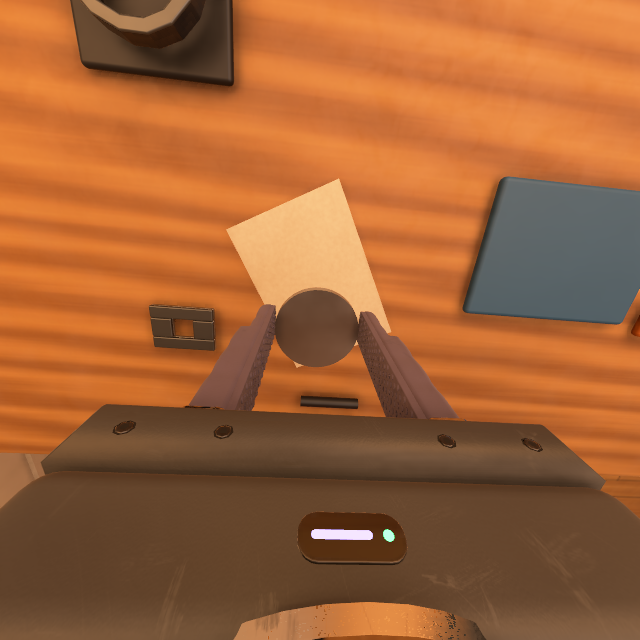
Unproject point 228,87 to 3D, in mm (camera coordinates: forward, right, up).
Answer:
(265, -90, 230)

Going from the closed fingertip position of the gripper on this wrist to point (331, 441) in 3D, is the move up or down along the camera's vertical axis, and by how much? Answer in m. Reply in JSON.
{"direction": "down", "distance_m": 0.029}

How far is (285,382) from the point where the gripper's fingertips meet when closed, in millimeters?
207

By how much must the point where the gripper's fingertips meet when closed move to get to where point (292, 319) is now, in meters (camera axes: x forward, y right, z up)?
(-0.007, -0.018, 0.002)

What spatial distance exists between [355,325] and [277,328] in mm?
59

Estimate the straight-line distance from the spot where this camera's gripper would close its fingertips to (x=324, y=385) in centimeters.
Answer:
20.8

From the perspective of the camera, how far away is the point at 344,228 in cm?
31.4

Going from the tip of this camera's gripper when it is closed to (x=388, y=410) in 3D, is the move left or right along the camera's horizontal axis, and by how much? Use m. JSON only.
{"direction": "right", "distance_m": 0.034}

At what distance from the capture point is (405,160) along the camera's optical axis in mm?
293

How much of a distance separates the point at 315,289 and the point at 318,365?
62 millimetres

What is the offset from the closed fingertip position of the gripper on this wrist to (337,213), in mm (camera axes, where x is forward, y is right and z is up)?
(100, 22, 124)

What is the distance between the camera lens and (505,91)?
274 mm

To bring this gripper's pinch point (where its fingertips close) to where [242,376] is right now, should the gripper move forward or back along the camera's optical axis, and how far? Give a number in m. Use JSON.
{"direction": "back", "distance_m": 0.097}

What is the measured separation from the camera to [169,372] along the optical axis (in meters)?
0.377

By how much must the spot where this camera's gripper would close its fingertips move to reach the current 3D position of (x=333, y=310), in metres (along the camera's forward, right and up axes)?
(-0.008, 0.012, 0.009)

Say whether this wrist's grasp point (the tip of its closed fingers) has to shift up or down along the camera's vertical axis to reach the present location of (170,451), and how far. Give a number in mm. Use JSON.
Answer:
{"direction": "down", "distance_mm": 28}

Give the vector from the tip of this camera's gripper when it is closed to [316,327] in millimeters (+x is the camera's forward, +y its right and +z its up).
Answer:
(-4, 0, -4)

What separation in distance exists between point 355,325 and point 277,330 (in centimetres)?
5.9

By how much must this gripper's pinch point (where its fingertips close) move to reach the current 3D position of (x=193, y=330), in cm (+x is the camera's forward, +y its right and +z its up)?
(13.8, -16.1, -1.2)

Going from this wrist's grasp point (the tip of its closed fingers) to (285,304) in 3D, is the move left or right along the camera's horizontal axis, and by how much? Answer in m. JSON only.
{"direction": "left", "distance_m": 0.023}
